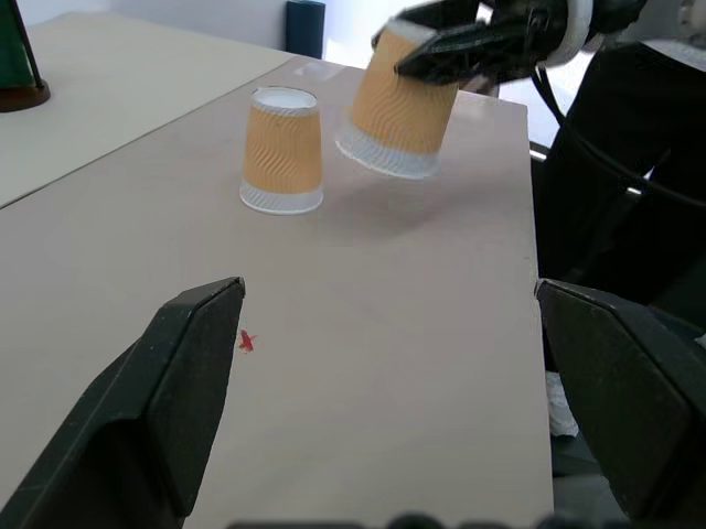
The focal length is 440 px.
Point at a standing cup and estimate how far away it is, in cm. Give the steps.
Location: (282, 149)
Opposite edges: (281, 87), (281, 214)
Span in the image = 214 - 87 = 127 px
Physical span: about 10.1 cm
Depth = focal length * physical span / span in the image = 440 * 10.1 / 127 = 35.0 cm
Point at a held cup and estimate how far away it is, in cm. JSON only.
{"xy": [403, 110], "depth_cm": 30.4}
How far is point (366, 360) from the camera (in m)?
0.251
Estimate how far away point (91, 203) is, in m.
0.336
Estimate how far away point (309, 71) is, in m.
0.700
